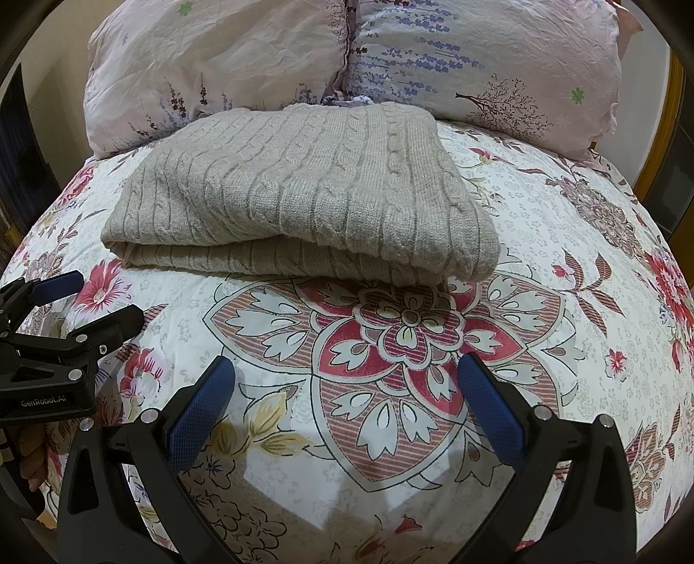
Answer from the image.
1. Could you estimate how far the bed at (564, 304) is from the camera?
4.5 inches
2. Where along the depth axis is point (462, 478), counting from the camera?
2.9 inches
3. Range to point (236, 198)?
3.8 inches
